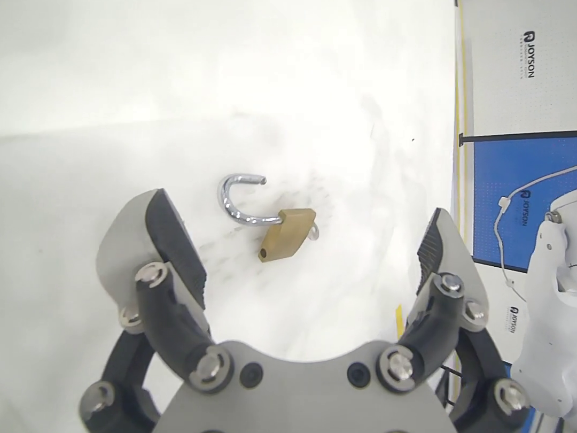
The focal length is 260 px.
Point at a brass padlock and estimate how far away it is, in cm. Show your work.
Pixel: (284, 238)
Endpoints: (269, 261), (304, 208)
Apparent size = sqrt((304 - 269)^2 + (261 - 208)^2) = 64 px
True size ≈ 4.8 cm
Distance from the camera = focal length * true size / apparent size = 260 * 4.8 / 64 = 19.5 cm
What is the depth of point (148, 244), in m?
0.080
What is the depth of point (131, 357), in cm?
7.6
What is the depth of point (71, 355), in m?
0.118
